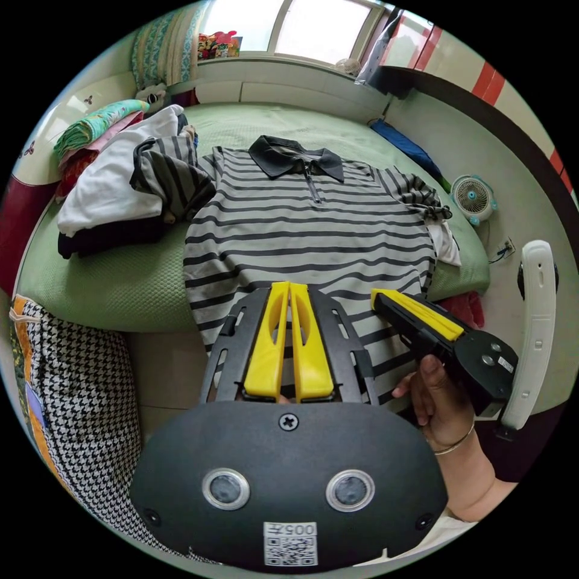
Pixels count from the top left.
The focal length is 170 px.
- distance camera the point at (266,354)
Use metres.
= 0.076
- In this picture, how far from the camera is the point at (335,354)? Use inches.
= 3.0
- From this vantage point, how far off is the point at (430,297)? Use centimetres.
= 36.0
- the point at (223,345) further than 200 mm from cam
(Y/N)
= N.
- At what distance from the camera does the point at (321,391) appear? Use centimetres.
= 6.2
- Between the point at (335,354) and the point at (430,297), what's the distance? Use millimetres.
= 451
